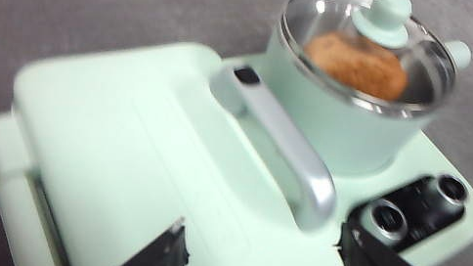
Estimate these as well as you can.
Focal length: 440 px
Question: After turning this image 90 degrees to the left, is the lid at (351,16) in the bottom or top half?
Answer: top

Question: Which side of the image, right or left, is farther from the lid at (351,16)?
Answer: left

